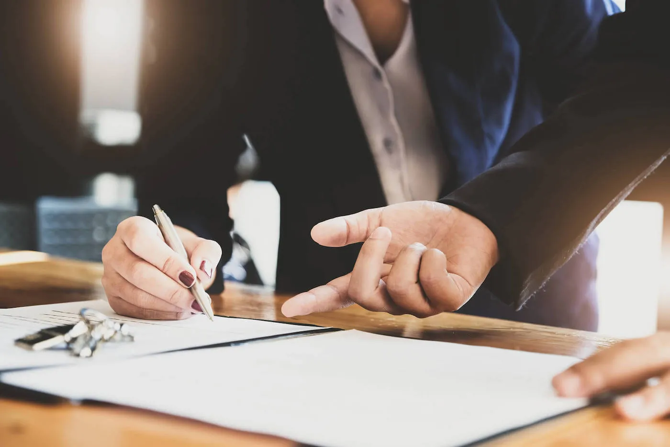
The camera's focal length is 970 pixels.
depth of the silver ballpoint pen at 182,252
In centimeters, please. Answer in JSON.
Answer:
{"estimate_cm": 85.4}
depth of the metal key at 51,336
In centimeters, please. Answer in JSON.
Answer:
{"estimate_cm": 68.8}
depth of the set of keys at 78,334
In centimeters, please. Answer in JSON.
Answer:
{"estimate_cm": 68.9}
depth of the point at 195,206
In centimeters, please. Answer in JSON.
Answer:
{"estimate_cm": 111.6}
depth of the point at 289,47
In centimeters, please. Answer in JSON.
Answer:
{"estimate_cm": 128.1}
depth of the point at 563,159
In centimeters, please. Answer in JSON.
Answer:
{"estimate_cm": 87.8}
